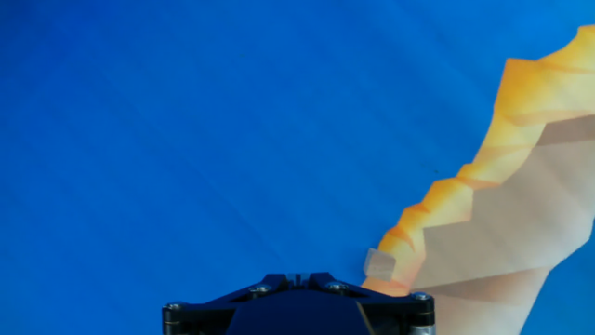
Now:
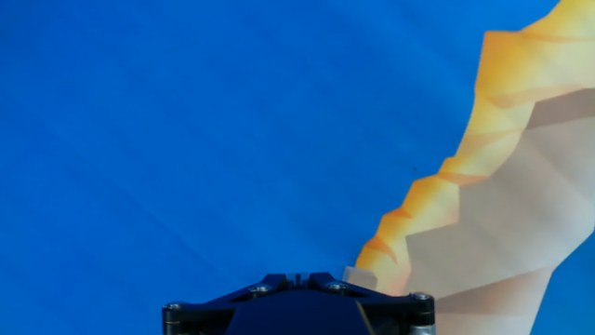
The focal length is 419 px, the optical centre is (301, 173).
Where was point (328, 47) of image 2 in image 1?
[371, 63]
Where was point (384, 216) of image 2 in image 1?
[405, 209]
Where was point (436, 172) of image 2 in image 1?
[454, 176]
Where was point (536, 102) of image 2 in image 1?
[547, 123]
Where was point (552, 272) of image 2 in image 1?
[550, 271]
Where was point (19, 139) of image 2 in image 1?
[112, 119]
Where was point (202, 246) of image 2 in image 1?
[251, 219]
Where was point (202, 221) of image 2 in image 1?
[253, 199]
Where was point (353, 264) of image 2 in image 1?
[376, 247]
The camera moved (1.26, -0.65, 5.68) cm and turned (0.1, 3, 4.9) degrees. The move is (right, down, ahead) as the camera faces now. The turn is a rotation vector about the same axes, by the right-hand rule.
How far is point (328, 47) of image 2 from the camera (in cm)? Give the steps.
In image 1: (371, 63)
Lens distortion: small
Without the rotation = (371, 63) rotated by (-0.1, -3, -4.9) degrees = (339, 60)
Disparity in y = 60 - 47 = 13 px
Pixels from centre = 60 - 173 = -113 px
Depth = (focal length × move down - pixels from centre × move ahead) / disparity = (419 × (-0.65) - (-113) × 5.68) / 13 = (-272.35 - (-641.84)) / 13 = 369.49 / 13 = 28.4 cm
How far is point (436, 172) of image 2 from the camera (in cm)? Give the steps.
In image 1: (454, 176)
Lens distortion: small
Without the rotation = (454, 176) rotated by (-0.1, -3, -4.9) degrees = (429, 165)
Disparity in x = 429 - 436 = -7 px, too small to triangulate
Estimated depth ≈ 29.9 cm
